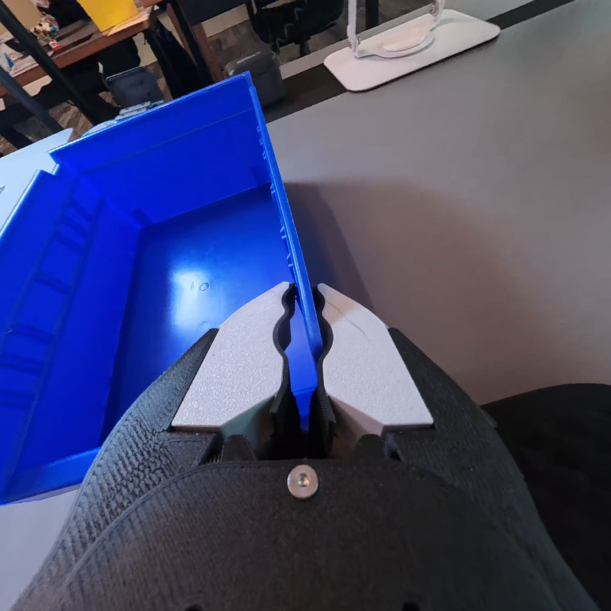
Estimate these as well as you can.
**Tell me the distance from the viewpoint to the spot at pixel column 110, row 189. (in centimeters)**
Estimated at 28.4 centimeters.

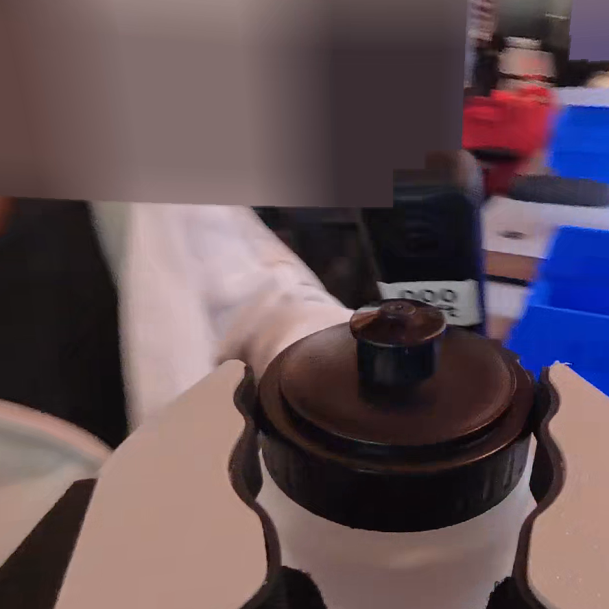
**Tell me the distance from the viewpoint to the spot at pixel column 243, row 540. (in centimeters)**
Estimated at 7.7 centimeters.

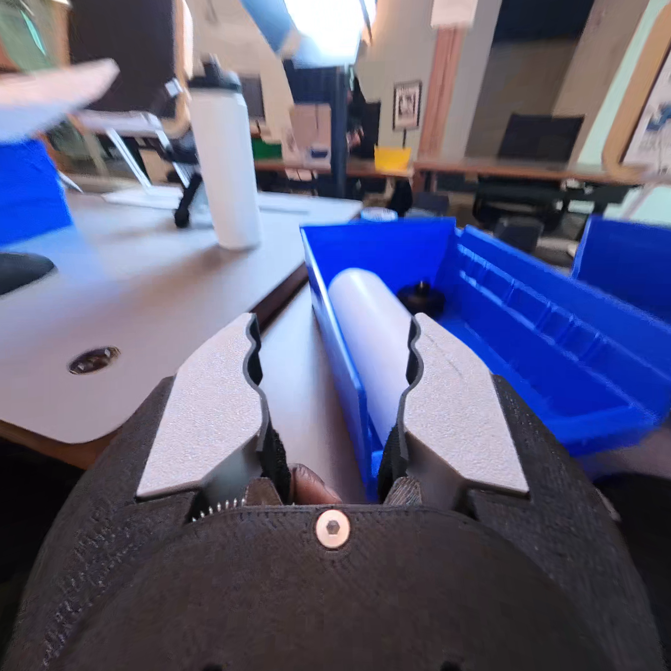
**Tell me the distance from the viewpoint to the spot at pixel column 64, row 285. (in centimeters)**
Estimated at 33.8 centimeters.

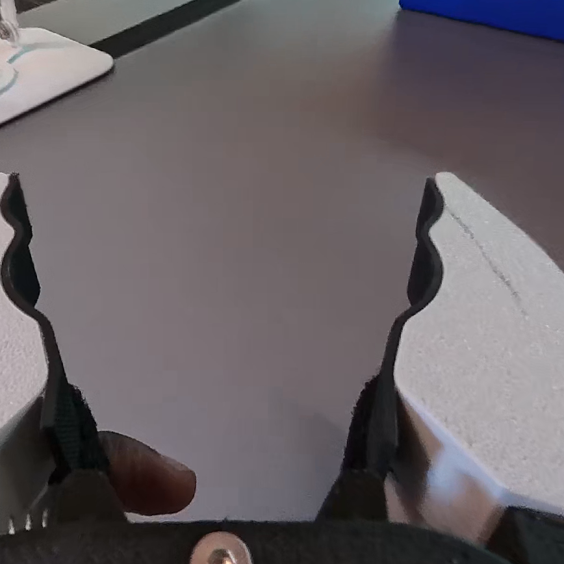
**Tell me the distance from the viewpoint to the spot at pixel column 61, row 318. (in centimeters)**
Estimated at 25.6 centimeters.

